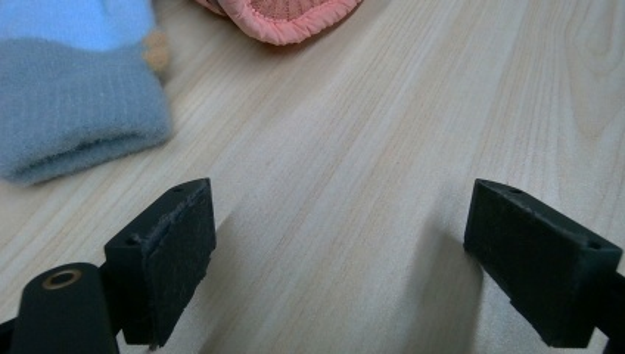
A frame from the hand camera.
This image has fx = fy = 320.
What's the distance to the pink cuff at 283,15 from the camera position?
Roughly 12.6 centimeters.
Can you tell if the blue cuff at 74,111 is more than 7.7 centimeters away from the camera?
yes
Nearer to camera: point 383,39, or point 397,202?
Point 397,202 is nearer.
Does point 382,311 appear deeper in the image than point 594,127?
no
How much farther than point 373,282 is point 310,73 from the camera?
Approximately 4.0 centimeters.
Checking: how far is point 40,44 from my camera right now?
It's roughly 12.5 centimeters from the lens.
